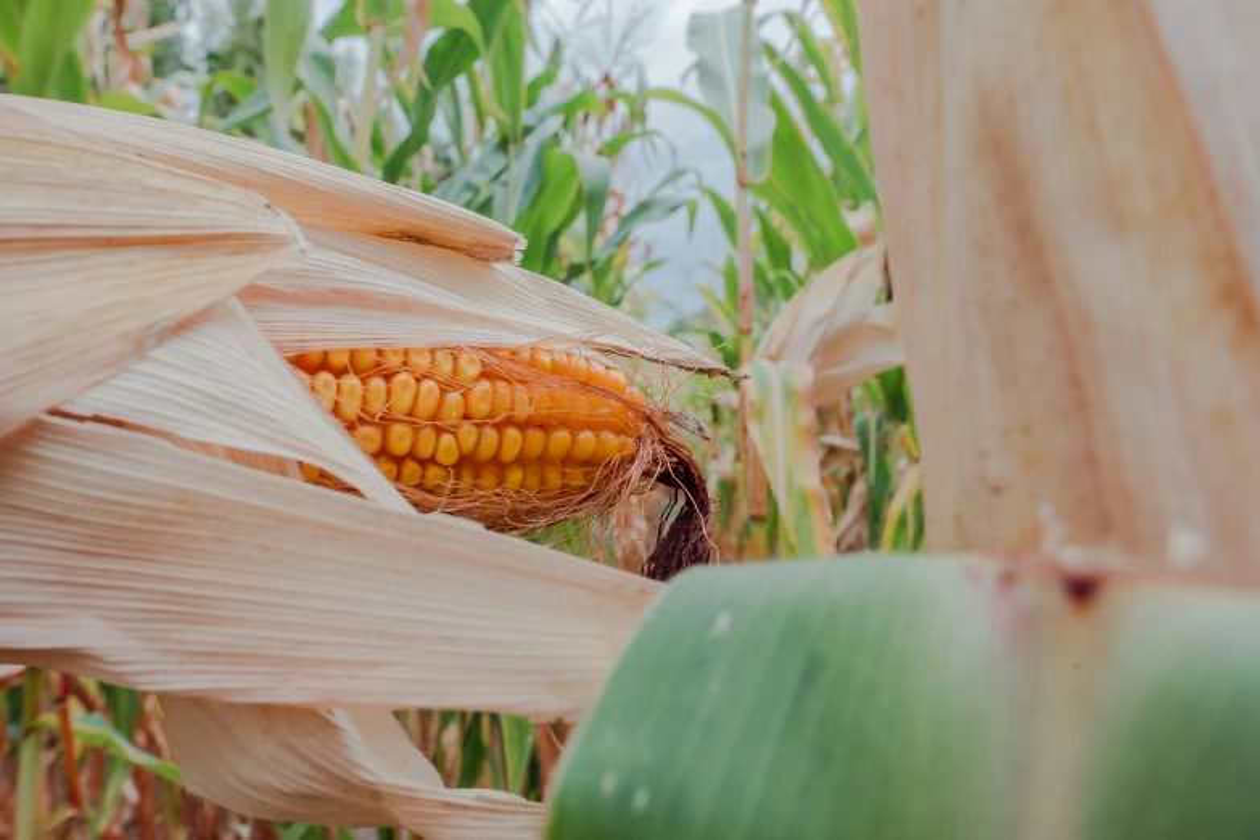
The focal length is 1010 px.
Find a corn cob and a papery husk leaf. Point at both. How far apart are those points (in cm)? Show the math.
Corn cob: pixel (478, 415), depth ≈ 28.3 cm
Papery husk leaf: pixel (440, 303), depth ≈ 26.9 cm
Gap in the image plane ≈ 3.1 cm
Depth gap = 28.3 - 26.9 = 1.4 cm
Straight-line distance = √(gap in the image plane² + depth gap²) = √(3.1² + 1.4²) = 3.4 cm
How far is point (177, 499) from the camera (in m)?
0.196
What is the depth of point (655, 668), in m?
0.133
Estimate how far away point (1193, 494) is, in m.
0.133
